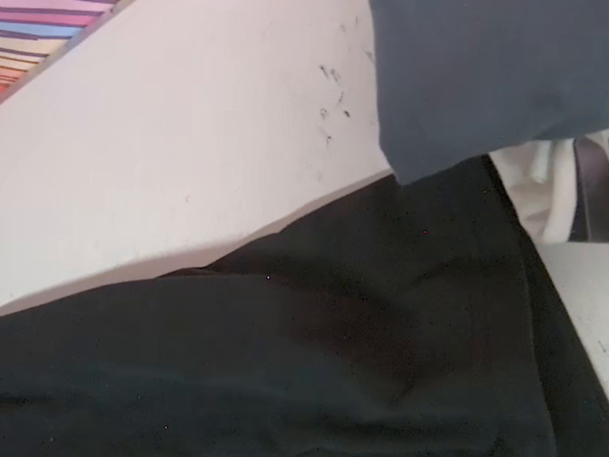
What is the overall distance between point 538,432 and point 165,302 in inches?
7.62

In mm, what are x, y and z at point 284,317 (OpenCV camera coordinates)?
(-9, 40, 256)

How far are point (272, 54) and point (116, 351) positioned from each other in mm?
194

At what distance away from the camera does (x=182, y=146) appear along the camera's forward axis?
14.08 inches

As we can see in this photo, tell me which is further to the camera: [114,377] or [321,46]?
[321,46]

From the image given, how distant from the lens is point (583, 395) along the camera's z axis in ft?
0.713

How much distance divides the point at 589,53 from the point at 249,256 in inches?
7.79

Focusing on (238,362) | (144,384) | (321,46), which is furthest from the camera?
(321,46)

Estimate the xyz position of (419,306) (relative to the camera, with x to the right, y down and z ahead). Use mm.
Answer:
(54, 34, 246)

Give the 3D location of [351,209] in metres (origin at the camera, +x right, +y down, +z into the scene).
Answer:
(0.025, -0.009, 0.281)

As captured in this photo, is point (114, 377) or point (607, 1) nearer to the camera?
point (607, 1)

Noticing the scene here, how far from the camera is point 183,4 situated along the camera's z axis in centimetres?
39.3

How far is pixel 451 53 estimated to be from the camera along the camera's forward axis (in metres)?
0.168

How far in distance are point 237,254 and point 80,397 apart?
0.408 ft

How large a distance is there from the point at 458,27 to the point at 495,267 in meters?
0.113

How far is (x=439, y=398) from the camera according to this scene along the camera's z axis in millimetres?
213

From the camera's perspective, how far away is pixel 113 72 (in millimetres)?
408

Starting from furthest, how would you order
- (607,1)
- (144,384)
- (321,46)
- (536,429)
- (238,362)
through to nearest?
(321,46), (144,384), (238,362), (536,429), (607,1)

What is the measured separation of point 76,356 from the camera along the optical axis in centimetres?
31.3

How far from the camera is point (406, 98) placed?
0.176 meters

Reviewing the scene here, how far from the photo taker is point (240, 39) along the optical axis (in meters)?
0.359

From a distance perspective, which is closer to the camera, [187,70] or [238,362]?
[238,362]

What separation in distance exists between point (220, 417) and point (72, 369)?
0.097 m
